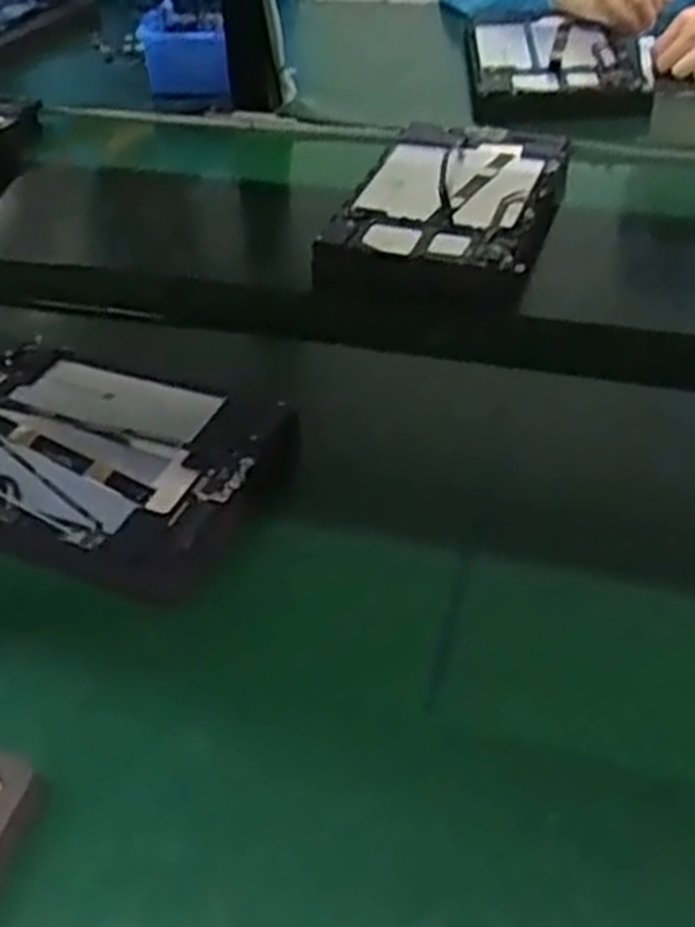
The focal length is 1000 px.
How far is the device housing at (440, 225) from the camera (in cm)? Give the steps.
Edge pixels: (330, 219), (556, 217)
Real size: about 18.5 cm
Apparent size = sqrt((556 - 330)^2 + (219 - 217)^2) = 226 px
Distance from the camera = focal length * real size / apparent size = 1000 * 18.5 / 226 = 81.9 cm
